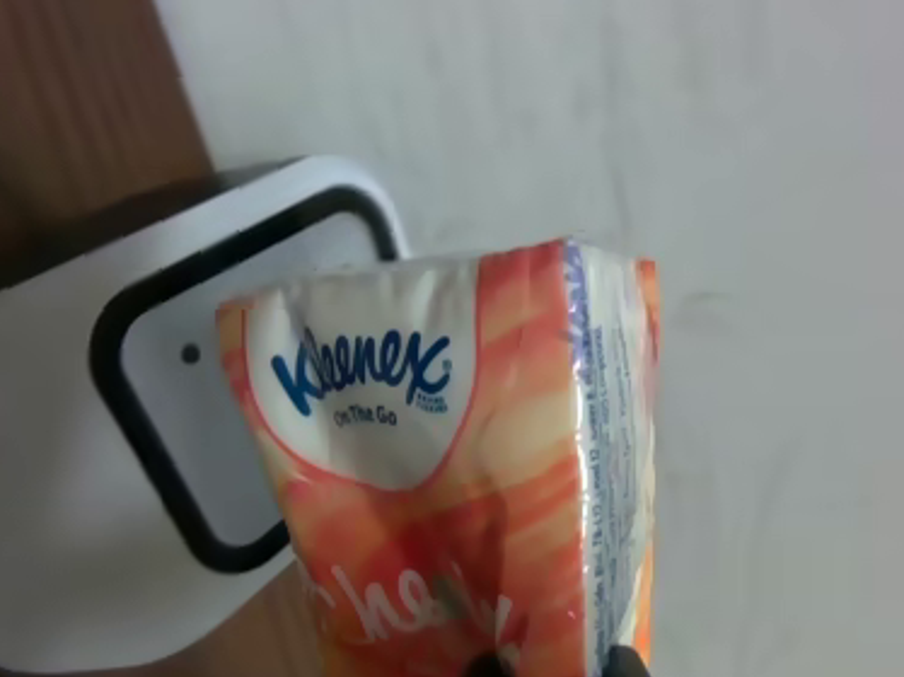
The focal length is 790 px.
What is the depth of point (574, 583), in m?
0.08
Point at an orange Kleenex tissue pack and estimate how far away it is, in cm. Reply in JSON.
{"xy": [477, 460], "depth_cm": 8.3}
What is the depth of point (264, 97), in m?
0.26
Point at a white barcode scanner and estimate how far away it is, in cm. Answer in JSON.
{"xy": [42, 523], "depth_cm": 15.6}
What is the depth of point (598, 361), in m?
0.08
